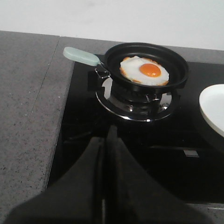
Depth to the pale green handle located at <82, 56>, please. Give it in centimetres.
38.8
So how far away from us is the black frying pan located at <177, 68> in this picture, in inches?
18.0
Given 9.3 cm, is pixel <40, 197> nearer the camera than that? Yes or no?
Yes
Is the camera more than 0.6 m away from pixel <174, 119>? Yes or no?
No
